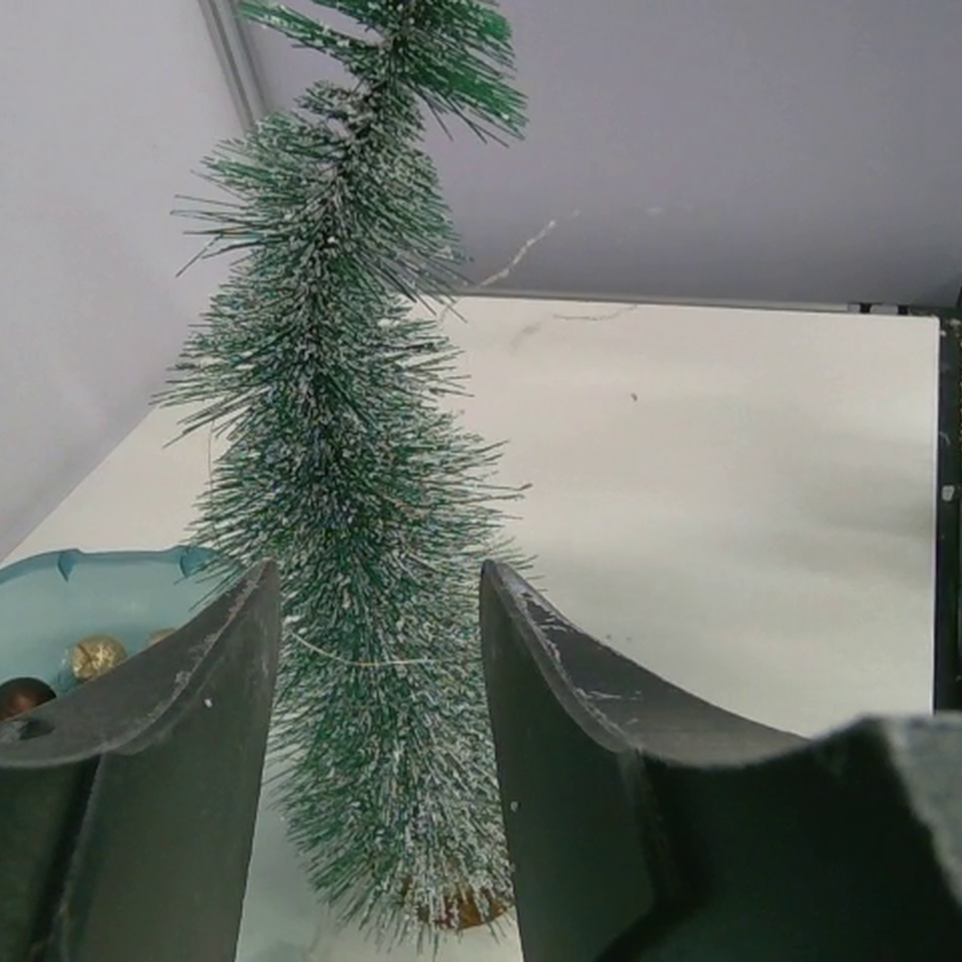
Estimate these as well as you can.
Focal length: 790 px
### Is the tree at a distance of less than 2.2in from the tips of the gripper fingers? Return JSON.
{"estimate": false}

